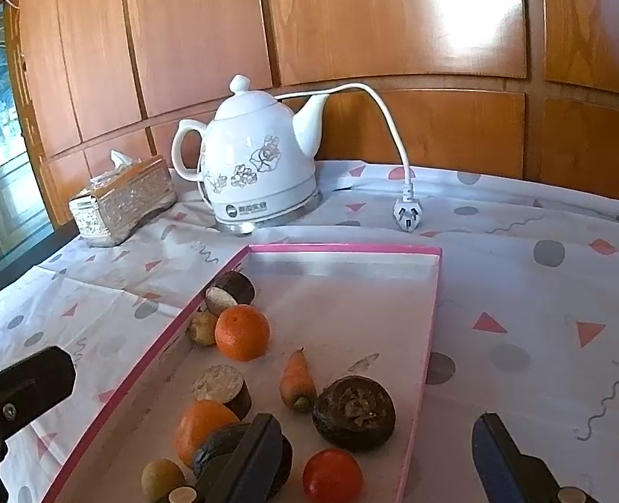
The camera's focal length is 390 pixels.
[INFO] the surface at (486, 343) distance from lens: 235 millimeters.
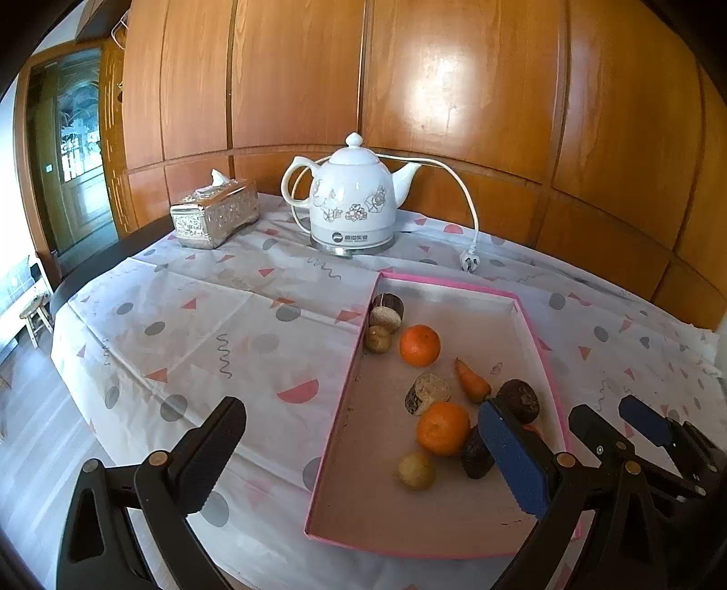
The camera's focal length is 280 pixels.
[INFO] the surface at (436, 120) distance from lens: 404 millimeters.
